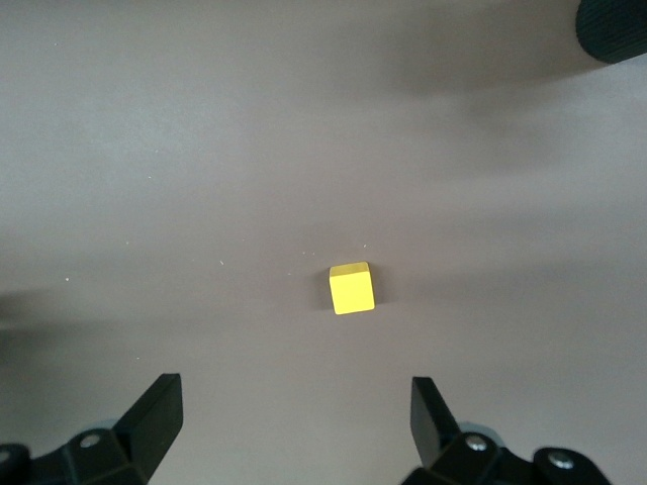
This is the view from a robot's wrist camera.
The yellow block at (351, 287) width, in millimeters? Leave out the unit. 48
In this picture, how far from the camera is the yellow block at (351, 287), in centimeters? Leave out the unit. 47.0
